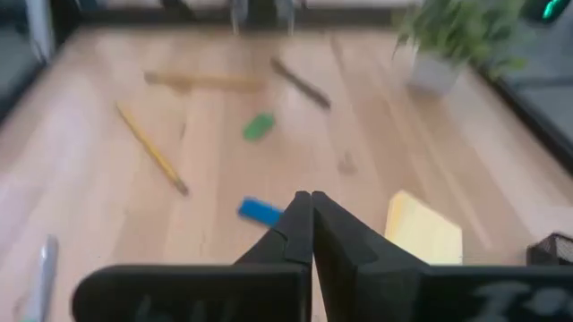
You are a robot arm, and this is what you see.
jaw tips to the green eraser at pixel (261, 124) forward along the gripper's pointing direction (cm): 28.8
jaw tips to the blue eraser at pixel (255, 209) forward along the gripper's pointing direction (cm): 17.0
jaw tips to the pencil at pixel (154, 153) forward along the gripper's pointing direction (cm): 23.5
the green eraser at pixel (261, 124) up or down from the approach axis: down
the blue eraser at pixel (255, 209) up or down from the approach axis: down
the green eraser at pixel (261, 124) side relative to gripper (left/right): left
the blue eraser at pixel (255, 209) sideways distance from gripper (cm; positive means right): -4.2
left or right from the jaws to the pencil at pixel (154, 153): left
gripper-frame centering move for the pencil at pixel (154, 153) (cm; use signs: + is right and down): -17.0, 6.2
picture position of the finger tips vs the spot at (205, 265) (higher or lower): higher
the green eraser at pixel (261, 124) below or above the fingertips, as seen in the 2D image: above
